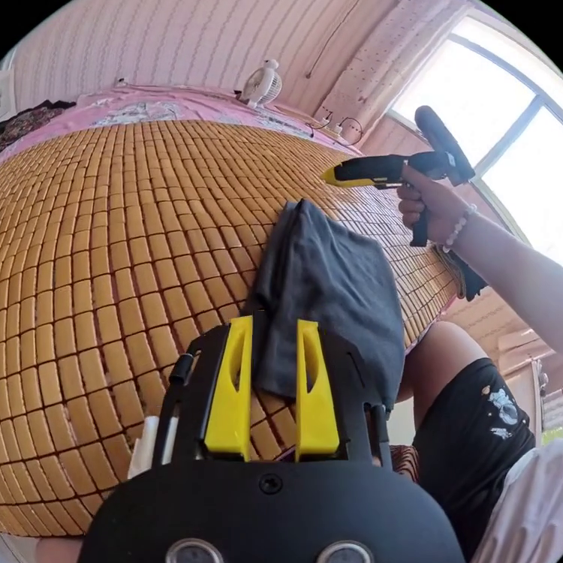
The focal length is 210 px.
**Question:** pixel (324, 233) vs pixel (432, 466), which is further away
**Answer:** Pixel (324, 233).

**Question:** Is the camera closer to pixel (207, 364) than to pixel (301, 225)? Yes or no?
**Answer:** Yes.

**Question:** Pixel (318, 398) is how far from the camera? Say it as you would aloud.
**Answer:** Seven centimetres.

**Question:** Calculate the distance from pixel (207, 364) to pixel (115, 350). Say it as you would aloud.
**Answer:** Fourteen centimetres.

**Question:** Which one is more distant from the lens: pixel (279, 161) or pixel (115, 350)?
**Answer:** Pixel (279, 161).

